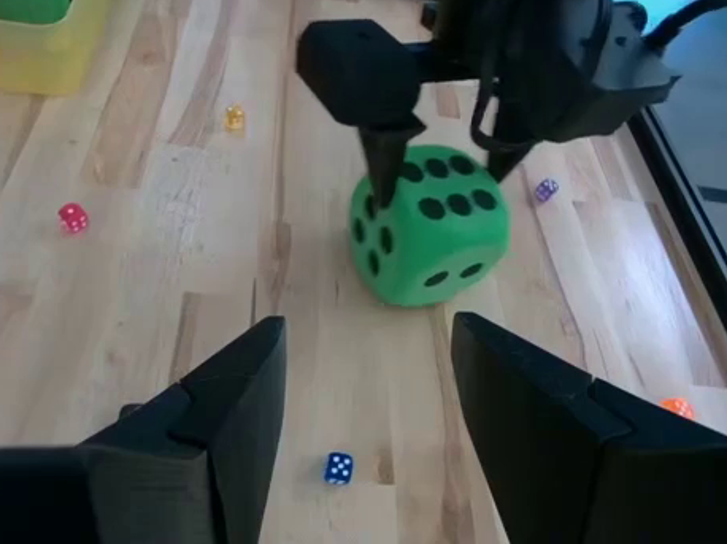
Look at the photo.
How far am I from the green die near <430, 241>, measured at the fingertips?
19.3 centimeters
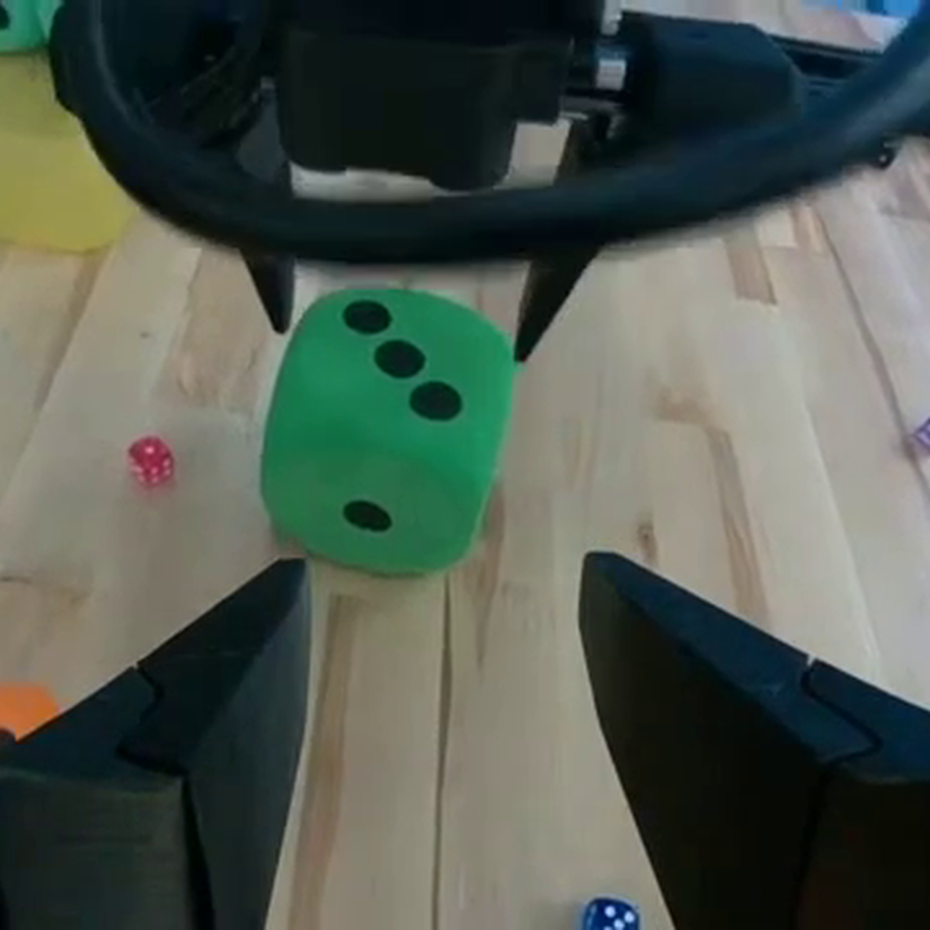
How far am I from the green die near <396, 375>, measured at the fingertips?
17.6 centimeters
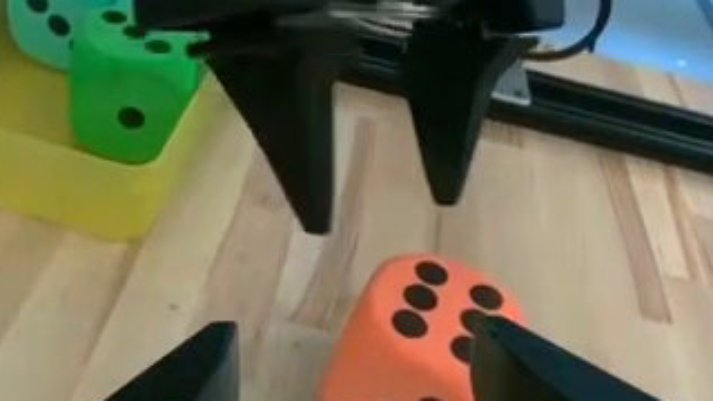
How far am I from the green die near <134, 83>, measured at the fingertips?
38.2 centimeters
